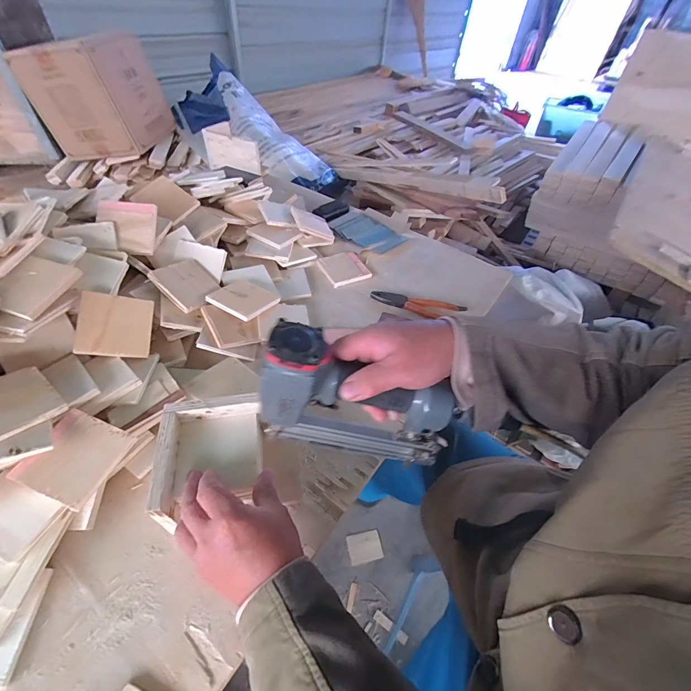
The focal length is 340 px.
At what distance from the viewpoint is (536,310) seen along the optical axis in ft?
3.29

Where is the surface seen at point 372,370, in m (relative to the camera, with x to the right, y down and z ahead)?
(0.025, 0.023, 0.316)

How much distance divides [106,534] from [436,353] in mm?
435

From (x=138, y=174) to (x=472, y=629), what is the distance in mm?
1675

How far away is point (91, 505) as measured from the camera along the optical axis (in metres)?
0.40

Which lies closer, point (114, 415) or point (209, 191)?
point (114, 415)

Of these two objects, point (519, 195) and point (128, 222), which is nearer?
point (128, 222)

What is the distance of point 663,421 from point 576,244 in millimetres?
1748

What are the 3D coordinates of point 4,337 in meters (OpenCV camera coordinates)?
(-0.443, -0.011, 0.442)

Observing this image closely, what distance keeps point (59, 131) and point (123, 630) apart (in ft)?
5.55

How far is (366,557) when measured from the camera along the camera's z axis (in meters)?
0.96

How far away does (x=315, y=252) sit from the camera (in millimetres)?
805

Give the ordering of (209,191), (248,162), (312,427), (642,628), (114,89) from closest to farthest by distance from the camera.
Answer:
(642,628) → (312,427) → (209,191) → (248,162) → (114,89)

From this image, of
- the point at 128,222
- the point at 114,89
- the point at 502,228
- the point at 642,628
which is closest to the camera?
the point at 642,628

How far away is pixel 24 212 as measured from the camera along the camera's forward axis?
507 millimetres

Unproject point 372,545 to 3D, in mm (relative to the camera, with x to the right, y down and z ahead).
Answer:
(76, 575, 979)

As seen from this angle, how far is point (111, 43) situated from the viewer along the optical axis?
44.54 inches

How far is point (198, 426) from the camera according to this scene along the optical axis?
1.423 ft

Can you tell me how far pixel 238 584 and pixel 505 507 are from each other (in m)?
0.37

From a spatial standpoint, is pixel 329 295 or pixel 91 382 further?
pixel 329 295

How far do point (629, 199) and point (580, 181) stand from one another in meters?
0.37

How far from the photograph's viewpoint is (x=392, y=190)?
4.347 ft

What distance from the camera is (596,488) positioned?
252mm
